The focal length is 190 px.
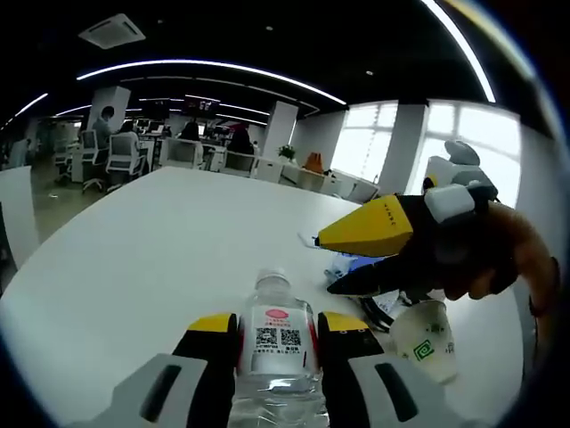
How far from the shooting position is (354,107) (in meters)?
3.780

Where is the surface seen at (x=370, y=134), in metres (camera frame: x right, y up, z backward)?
(1.856, 1.962, -3.341)

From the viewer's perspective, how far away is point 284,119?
488.4 cm

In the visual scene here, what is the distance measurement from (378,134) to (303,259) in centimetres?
394.0

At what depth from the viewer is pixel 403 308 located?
0.223m

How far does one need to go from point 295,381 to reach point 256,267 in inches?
7.32

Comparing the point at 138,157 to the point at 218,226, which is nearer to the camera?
the point at 218,226

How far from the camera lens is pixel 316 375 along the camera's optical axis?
0.071m

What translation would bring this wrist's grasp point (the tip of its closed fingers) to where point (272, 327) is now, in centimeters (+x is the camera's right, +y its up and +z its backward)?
(-0.3, -0.3, 3.3)

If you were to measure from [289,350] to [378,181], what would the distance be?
356.5 cm

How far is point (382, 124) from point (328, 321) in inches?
163.27

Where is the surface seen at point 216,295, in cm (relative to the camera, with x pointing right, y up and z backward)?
(-6.8, -7.0, -18.1)

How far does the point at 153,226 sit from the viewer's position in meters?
0.260

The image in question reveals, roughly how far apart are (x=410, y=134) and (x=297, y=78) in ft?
8.908

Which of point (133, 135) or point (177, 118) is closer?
point (133, 135)

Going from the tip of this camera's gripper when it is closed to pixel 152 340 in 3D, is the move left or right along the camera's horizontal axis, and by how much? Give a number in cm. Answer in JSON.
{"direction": "left", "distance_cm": 10.2}

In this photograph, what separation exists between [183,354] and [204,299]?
0.116 m

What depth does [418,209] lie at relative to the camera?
0.298 feet

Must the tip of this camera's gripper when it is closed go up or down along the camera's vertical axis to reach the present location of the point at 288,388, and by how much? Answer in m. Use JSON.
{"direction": "down", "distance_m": 0.022}

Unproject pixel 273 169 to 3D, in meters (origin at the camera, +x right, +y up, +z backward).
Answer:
(-0.148, 0.958, -3.067)

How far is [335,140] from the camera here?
4.367 m

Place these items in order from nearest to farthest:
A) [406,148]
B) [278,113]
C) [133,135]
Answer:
1. [133,135]
2. [406,148]
3. [278,113]

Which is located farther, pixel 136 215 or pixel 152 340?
pixel 136 215

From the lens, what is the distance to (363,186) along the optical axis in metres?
2.455

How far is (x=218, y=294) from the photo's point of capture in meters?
0.182

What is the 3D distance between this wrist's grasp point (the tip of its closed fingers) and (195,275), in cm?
12.2

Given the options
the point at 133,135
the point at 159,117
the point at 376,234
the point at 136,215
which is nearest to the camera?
the point at 376,234
